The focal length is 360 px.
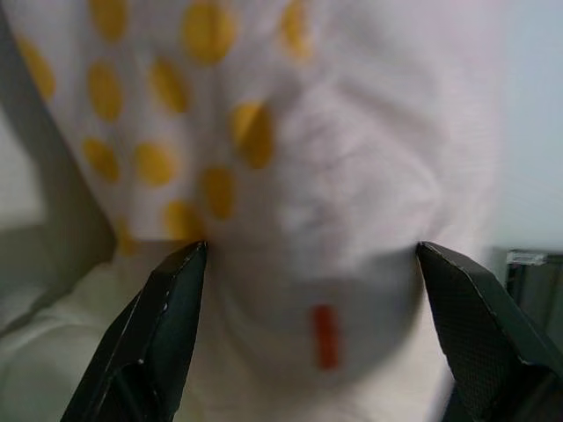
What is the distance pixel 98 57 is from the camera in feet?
0.328

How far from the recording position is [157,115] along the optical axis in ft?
0.314

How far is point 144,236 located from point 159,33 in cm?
5.8

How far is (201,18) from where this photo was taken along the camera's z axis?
3.22 inches

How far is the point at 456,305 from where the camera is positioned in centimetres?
8.7

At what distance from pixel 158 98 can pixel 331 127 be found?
1.82 inches

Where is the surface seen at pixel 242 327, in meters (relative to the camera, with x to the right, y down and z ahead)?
(-0.012, 0.036, 0.104)

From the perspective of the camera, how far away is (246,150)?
3.51 inches

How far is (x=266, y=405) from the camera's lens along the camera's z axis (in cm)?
10.7

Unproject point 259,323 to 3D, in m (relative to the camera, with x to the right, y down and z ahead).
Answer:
(-0.006, 0.033, 0.101)

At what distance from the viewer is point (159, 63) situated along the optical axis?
91 mm

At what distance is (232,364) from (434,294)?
0.063m

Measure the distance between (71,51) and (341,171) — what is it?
3.40 inches

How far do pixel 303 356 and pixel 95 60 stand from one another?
0.102 metres

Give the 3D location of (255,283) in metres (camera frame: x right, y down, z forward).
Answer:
(-0.007, 0.021, 0.099)

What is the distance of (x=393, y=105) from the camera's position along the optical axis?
0.283 ft

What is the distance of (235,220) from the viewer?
0.321 ft

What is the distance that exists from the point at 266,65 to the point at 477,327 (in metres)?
0.075
